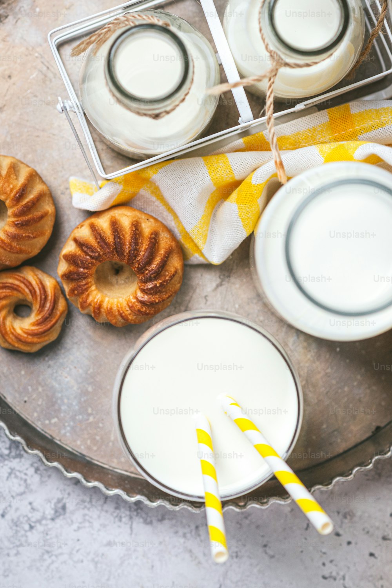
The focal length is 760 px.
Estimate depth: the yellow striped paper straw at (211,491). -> Maybe 33.1 centimetres.
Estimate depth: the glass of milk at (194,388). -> Maybe 36.6 centimetres.
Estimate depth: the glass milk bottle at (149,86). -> Maybe 32.0 centimetres.
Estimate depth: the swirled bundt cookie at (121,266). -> Maybe 41.5 centimetres.
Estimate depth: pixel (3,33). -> Maybe 40.7 centimetres.
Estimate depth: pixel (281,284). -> Maybe 33.6 centimetres.
